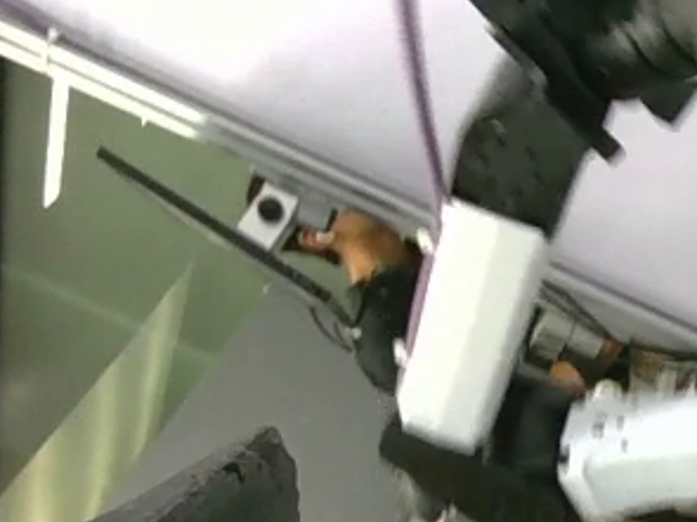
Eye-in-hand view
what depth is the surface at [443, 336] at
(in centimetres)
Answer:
Around 53.2 cm
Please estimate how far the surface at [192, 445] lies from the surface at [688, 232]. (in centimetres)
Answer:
Around 193.8 cm
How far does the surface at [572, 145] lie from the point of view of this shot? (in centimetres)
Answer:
Around 43.9 cm
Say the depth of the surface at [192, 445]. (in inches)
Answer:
Around 102.4 in
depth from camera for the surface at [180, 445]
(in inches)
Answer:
Around 102.4 in
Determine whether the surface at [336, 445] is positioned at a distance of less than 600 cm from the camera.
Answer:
Yep
